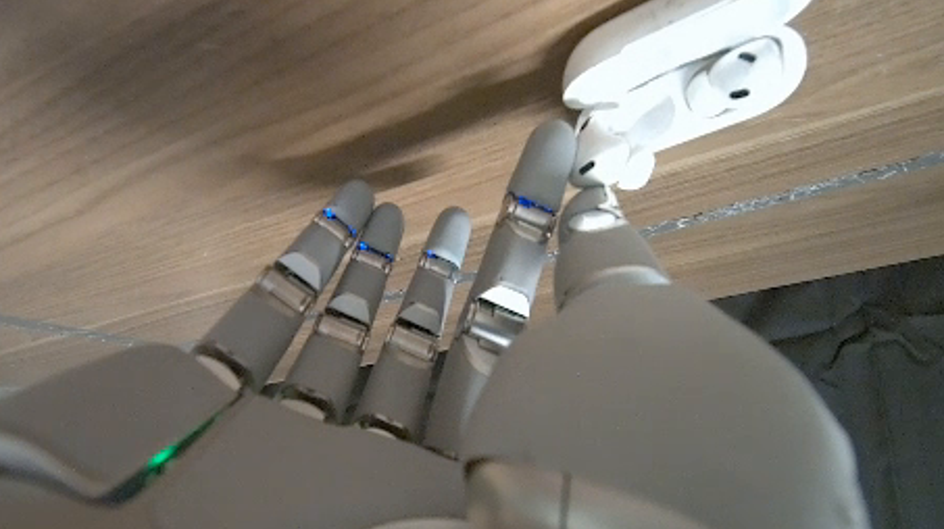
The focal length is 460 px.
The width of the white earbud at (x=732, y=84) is 1.5 centimetres.
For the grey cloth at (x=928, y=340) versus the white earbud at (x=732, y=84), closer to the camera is the white earbud.
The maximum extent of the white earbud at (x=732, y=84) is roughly 2.8 centimetres.
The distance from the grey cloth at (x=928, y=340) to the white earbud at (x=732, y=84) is 52.9 centimetres.
